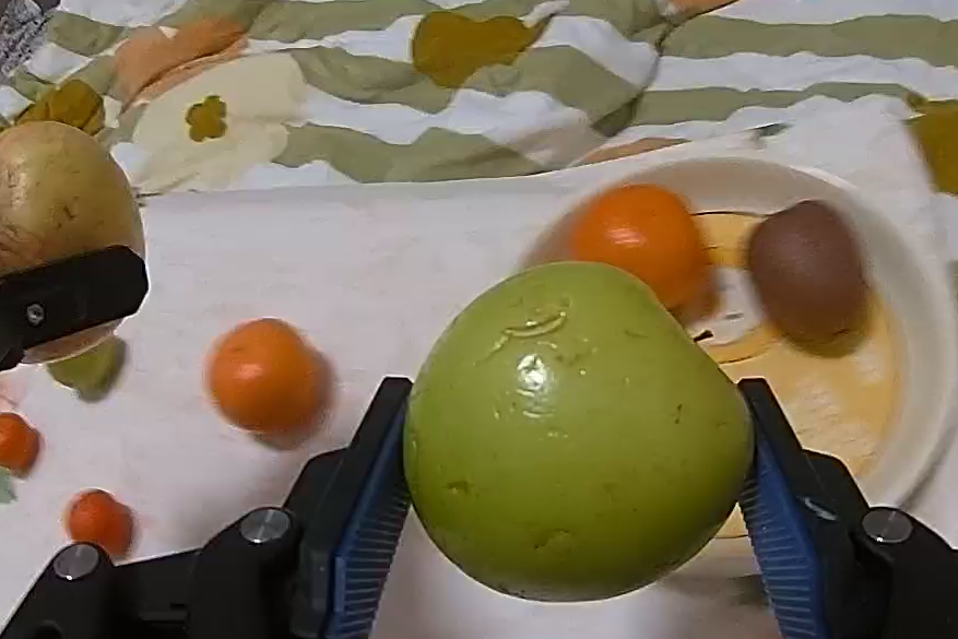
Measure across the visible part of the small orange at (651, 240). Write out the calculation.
Actual size ≈ 6.2 cm
Opposite edges: (586, 206), (712, 272)
Apparent size = √((712 − 586)² + (272 − 206)²) = 142 px
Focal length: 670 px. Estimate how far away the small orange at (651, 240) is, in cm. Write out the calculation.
Depth = focal length × actual size ÷ apparent size = 670 × 6.2 ÷ 142 = 29.3 cm
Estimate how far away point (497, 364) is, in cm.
9.0
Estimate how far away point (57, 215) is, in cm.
13.5
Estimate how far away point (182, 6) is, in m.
0.89
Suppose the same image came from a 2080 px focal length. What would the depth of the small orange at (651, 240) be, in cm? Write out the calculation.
Depth = focal length × actual size ÷ apparent size = 2080 × 6.2 ÷ 142 = 90.8 cm
